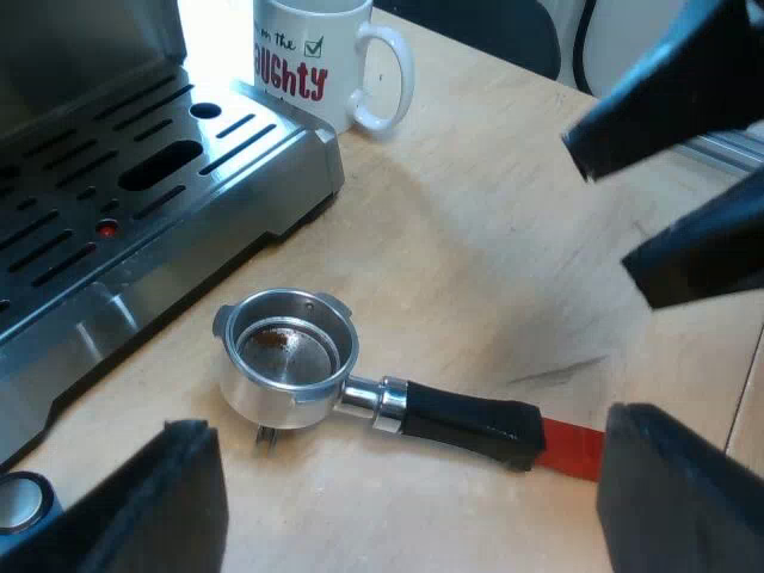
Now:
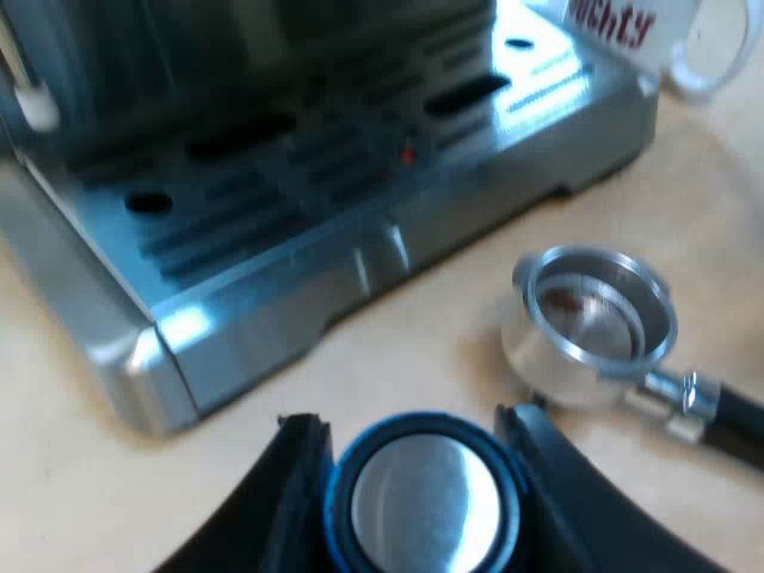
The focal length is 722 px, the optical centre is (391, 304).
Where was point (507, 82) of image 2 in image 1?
[197, 148]
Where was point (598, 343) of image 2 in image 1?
[302, 370]
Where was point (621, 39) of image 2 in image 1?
[304, 94]
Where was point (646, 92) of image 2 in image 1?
[324, 141]
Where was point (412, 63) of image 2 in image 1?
[103, 142]
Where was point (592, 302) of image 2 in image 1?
[293, 336]
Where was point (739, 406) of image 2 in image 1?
[424, 396]
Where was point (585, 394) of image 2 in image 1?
[294, 417]
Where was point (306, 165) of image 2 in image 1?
[2, 257]
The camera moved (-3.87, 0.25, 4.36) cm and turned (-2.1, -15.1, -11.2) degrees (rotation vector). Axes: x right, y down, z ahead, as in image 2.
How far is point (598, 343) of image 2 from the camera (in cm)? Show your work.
Match in image 1: (302, 370)
Lens distortion: small
Corrected for the turn = (302, 370) rotated by (2.1, 15.1, 11.2) degrees = (484, 344)
Shift in x = 484 - 598 = -114 px
Pixels from centre = 484 - 391 = 93 px
Depth = (focal length · move right - pixels from centre · move ahead) / shift = (722 · (-3.87) - 93 · 4.36) / (-114) = (-2794.14 - 405.48) / (-114) = -3199.62 / (-114) = 28.1 cm
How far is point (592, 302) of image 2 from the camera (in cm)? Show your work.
Match in image 1: (293, 336)
Lens distortion: small
Corrected for the turn = (293, 336) rotated by (2.1, 15.1, 11.2) degrees = (481, 309)
Shift in x = 481 - 592 = -111 px
Pixels from centre = 481 - 391 = 90 px
Depth = (focal length · move right - pixels from centre · move ahead) / shift = (722 · (-3.87) - 90 · 4.36) / (-111) = (-2794.14 - 392.4) / (-111) = -3186.54 / (-111) = 28.7 cm
